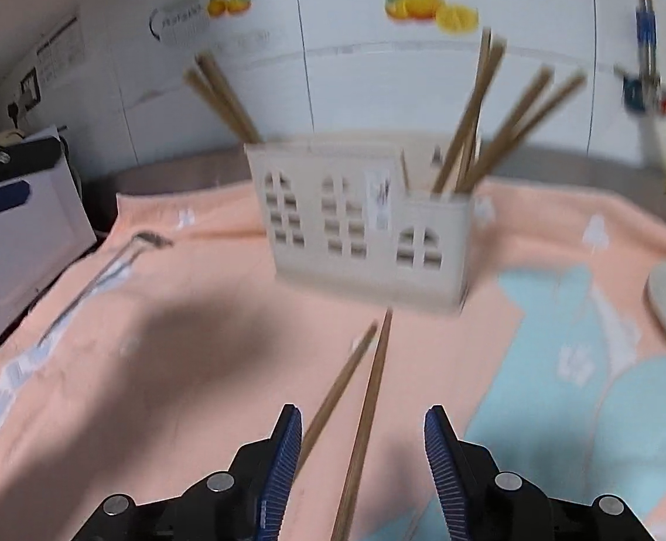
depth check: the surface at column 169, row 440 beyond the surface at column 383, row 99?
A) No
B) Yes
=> A
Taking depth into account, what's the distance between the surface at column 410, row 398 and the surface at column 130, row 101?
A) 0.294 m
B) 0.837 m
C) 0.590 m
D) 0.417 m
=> C
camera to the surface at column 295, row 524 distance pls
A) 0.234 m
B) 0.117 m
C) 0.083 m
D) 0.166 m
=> D
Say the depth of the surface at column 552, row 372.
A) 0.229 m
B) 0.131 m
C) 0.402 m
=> A
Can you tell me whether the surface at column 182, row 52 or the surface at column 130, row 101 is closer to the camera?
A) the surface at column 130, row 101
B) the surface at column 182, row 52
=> B
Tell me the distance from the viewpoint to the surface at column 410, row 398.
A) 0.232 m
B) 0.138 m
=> A
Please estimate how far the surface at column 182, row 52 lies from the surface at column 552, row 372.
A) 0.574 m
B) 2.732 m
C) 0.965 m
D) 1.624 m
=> A
